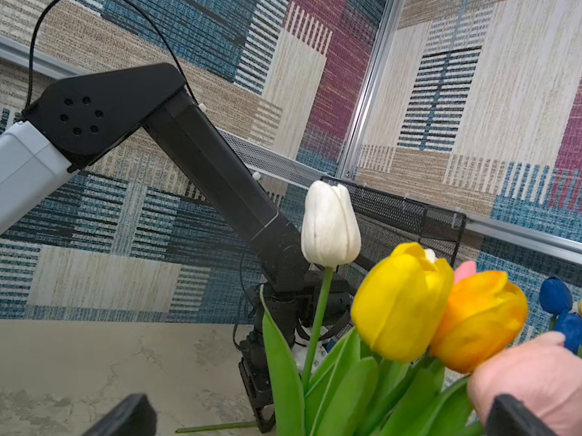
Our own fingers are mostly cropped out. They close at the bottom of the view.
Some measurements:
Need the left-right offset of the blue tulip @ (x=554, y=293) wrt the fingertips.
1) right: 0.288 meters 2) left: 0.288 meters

1

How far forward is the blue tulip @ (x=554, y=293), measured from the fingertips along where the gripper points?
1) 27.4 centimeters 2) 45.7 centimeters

1

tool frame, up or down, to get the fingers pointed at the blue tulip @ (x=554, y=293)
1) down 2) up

1

